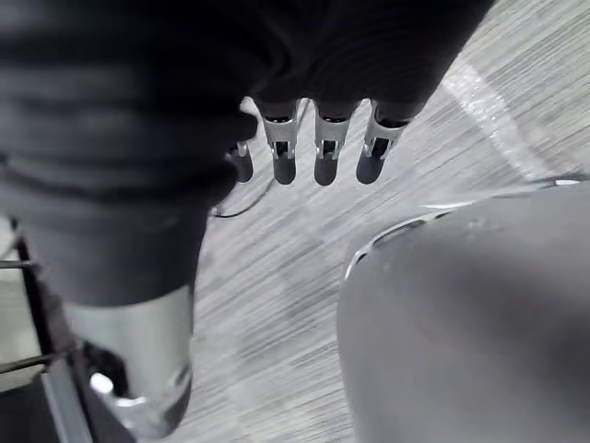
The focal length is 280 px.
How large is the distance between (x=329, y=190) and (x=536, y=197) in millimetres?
462

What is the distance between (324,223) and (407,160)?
0.21 meters

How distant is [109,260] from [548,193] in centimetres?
24.3

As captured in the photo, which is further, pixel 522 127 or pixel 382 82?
pixel 522 127

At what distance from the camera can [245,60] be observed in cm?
5.0

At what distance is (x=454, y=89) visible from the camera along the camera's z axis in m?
0.53

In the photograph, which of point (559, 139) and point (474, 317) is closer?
point (474, 317)

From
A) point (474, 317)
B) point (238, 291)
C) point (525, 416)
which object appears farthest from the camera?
point (238, 291)

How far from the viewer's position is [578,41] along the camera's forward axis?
0.45 meters

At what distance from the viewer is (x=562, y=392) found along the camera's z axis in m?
0.09

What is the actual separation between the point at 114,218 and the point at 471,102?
643 mm

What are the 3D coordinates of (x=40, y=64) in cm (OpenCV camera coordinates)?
(-3.4, -2.3, 3.7)

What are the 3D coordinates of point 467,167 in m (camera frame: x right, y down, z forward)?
(0.335, -0.119, 0.518)

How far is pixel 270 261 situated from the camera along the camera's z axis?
27.38 inches

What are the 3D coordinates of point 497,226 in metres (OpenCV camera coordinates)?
(0.123, -0.003, 0.163)

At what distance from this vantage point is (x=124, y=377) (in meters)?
0.06

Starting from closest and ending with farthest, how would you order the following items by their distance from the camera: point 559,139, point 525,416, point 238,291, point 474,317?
point 525,416 < point 474,317 < point 559,139 < point 238,291

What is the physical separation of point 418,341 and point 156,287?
0.451ft

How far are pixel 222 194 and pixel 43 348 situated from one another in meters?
1.43

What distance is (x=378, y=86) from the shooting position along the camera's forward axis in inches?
3.10

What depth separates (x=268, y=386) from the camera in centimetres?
69.0

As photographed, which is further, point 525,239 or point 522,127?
point 522,127

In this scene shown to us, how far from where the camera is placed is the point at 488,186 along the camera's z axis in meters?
0.51
